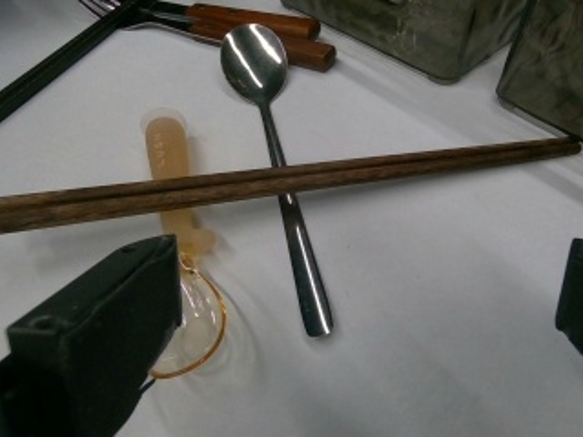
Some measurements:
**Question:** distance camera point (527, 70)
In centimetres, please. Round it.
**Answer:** It's roughly 17 centimetres from the lens.

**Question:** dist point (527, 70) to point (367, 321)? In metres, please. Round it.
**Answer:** Best guess: 0.14 metres.

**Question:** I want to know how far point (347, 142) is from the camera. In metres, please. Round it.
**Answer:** Its depth is about 0.19 metres.

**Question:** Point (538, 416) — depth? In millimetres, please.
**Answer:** 110 millimetres from the camera.

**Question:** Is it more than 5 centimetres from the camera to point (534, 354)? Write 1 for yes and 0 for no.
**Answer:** 1

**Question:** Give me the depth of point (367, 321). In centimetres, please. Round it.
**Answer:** Its depth is about 13 centimetres.

